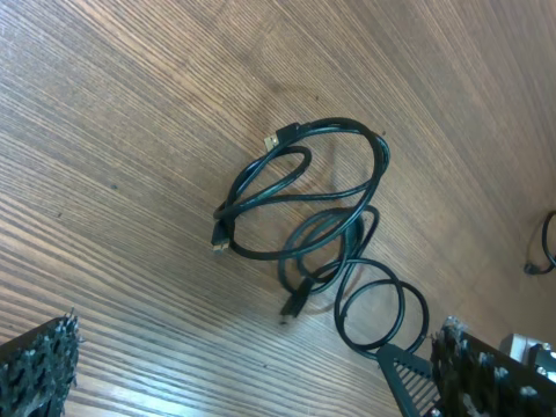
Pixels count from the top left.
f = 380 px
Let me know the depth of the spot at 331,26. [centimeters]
Around 31.8 cm.
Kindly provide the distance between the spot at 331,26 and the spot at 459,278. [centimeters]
Around 36.9 cm.
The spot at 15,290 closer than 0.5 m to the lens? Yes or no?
Yes.
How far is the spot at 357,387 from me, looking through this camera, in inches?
Around 18.1 in.
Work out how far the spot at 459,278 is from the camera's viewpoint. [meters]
Around 0.510 m.
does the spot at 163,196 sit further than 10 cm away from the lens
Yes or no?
Yes.
